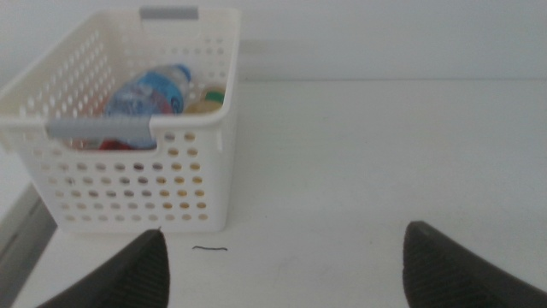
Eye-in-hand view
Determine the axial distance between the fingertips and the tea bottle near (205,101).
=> approximately 36.0 cm
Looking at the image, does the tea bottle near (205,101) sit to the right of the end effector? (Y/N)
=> N
